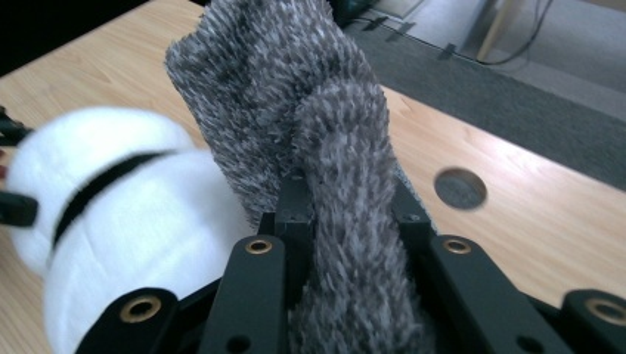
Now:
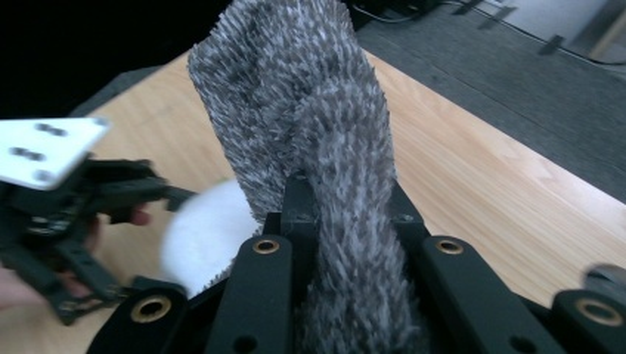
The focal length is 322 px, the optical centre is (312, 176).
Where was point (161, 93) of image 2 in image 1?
[45, 76]
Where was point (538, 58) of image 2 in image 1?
[437, 62]
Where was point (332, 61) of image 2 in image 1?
moved
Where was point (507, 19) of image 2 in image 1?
[409, 33]
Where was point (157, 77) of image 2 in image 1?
[41, 62]
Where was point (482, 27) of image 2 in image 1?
[388, 39]
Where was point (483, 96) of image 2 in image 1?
hidden
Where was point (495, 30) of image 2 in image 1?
[400, 41]
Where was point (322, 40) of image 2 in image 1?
moved
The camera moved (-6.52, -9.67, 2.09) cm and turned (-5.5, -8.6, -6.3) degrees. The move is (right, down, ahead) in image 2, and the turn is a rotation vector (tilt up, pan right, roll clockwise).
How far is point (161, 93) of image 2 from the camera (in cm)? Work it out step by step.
Same point in image 1: (45, 76)
Lens distortion: small
Without the rotation = (45, 76) rotated by (5.5, 8.6, 6.3) degrees = (123, 28)
Disparity in y = 28 - 93 = -65 px
Pixels from centre = 28 - 176 = -148 px
Depth = (focal length × move down - pixels from centre × move ahead) / disparity = (322 × (-9.67) - (-148) × 2.09) / (-65) = (-3113.74 - (-309.32)) / (-65) = -2804.42 / (-65) = 43.1 cm
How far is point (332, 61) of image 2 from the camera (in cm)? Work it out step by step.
Same point in image 1: it moved, so can't triangulate
Depth by eye ≈ 9.9 cm
